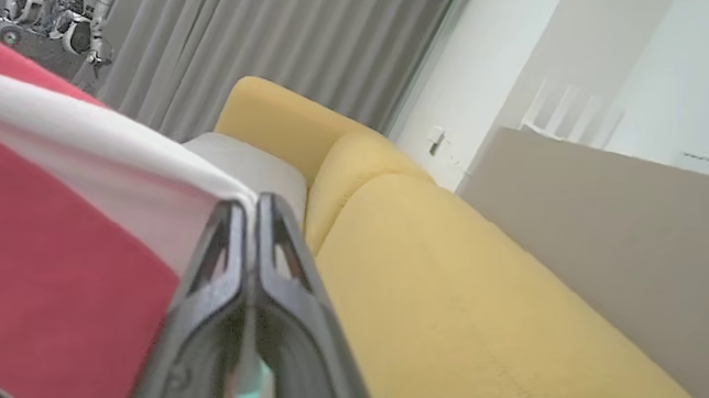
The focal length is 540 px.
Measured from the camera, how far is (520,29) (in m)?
1.871

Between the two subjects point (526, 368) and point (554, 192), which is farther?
point (554, 192)

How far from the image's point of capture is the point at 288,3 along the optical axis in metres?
3.429

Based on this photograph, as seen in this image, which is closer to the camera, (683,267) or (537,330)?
(537,330)

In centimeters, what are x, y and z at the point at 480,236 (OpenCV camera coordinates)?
(17.6, 5.4, 83.8)

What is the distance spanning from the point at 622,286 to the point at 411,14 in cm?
293.6

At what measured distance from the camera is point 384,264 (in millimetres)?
797

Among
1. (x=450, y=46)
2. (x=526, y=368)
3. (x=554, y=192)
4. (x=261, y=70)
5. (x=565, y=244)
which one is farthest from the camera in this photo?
(x=261, y=70)

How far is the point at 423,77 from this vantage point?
324.9 centimetres

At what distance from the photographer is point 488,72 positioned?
6.516 ft

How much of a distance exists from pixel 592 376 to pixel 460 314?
4.94 inches

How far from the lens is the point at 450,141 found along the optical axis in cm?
205.1

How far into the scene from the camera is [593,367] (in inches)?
18.47

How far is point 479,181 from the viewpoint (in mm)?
1625

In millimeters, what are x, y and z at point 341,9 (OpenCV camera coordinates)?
(-80, -1212, 3460)

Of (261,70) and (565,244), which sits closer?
(565,244)

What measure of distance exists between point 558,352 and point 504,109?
50.63 inches

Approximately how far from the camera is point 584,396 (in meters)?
0.430

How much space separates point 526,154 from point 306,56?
92.76 inches

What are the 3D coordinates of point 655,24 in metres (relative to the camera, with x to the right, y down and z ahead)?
(0.822, -0.487, 1.650)

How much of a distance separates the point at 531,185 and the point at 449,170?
1.905 ft

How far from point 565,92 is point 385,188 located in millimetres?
677

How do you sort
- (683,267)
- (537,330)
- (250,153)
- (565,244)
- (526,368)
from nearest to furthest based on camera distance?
(526,368)
(537,330)
(683,267)
(565,244)
(250,153)
